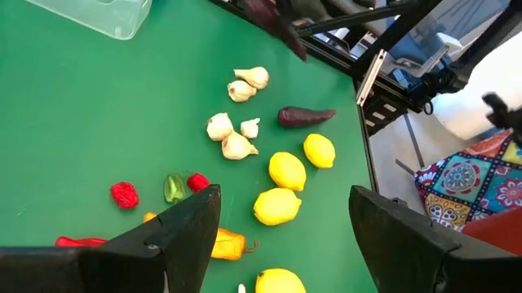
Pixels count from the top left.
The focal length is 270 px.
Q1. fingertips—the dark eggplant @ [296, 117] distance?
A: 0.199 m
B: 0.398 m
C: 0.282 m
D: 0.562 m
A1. B

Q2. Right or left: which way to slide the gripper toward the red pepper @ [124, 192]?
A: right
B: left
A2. B

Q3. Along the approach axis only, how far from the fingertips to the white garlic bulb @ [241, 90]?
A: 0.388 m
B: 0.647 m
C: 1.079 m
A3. A

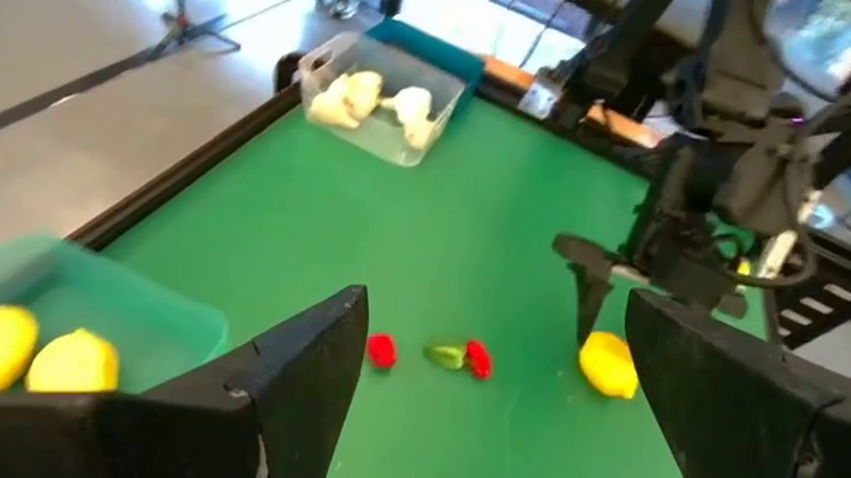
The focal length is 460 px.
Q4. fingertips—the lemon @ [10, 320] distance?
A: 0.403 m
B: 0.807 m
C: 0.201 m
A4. A

